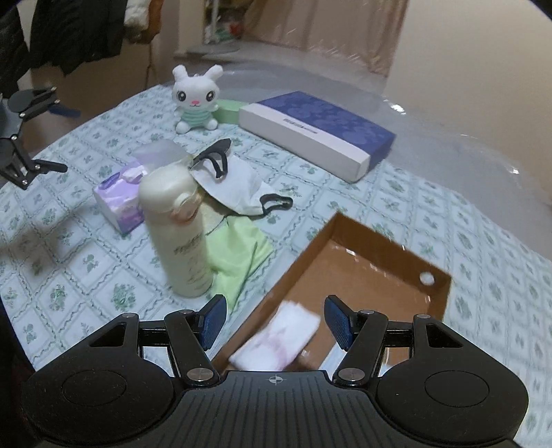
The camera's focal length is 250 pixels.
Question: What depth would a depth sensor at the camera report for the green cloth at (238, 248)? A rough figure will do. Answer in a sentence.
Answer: The green cloth at (238, 248) lies at roughly 378 millimeters from the camera.

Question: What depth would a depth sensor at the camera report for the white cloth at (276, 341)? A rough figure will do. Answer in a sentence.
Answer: The white cloth at (276, 341) lies at roughly 279 millimeters from the camera.

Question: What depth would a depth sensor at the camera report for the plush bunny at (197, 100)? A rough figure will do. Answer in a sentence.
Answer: The plush bunny at (197, 100) lies at roughly 548 millimeters from the camera.

